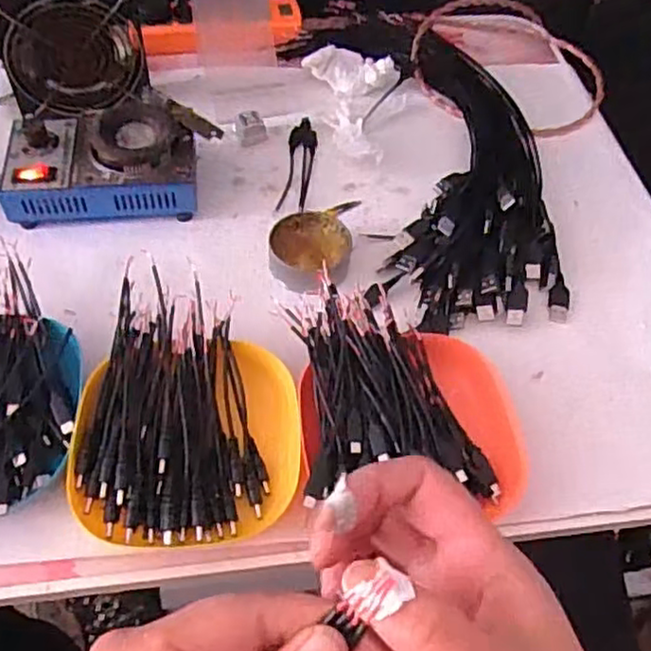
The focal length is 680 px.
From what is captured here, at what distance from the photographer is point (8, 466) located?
1.349 feet

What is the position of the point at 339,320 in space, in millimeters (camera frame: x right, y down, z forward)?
(9, -3, 454)

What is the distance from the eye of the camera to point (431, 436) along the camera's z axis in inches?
16.65

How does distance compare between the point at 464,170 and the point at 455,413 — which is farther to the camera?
the point at 464,170

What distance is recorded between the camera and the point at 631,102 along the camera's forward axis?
2.877ft

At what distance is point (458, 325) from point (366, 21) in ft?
1.336

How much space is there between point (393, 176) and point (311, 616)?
0.463 metres

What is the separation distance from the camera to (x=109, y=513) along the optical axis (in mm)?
395

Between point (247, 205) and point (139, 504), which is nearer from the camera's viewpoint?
point (139, 504)

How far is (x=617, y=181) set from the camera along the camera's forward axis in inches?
24.57

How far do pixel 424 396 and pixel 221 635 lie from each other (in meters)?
0.262

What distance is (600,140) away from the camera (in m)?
0.651

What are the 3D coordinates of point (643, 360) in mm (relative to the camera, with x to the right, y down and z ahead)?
(236, 26, 506)

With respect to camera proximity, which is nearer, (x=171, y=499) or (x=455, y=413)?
(x=171, y=499)

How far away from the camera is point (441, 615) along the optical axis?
0.200 metres

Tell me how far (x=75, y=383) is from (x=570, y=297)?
371mm

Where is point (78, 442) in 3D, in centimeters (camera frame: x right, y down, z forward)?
(-15.0, 7.1, 41.5)

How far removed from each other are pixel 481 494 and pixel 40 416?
0.282 m

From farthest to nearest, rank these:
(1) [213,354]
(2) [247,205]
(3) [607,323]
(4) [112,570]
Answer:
(2) [247,205] > (3) [607,323] > (1) [213,354] > (4) [112,570]

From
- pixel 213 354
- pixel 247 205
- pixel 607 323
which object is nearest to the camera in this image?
pixel 213 354

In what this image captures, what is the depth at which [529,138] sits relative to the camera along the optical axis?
2.059 feet

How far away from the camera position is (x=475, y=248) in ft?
1.741

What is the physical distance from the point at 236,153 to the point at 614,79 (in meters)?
0.530
